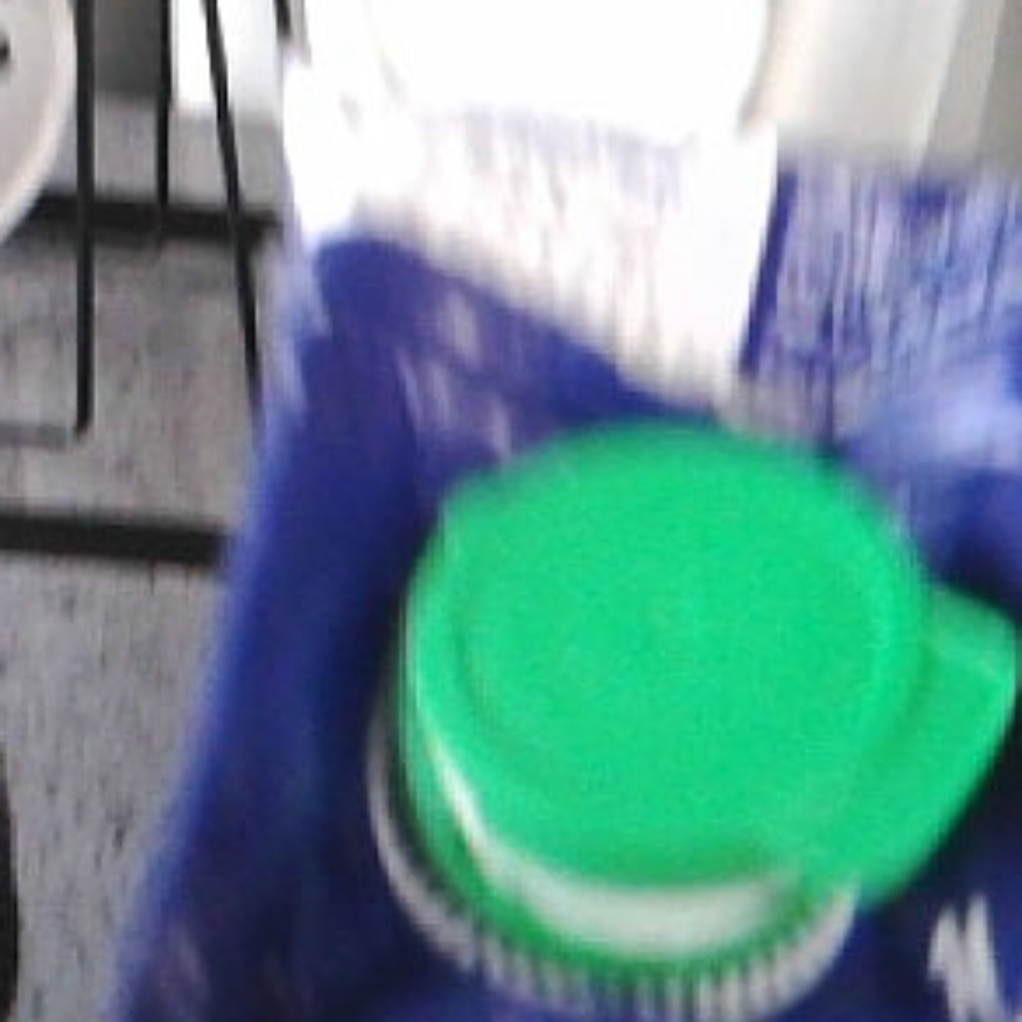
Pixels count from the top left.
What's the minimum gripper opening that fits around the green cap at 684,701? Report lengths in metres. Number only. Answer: 0.034
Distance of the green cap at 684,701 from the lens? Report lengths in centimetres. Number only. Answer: 9.8
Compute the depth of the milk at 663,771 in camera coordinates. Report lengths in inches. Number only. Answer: 3.7
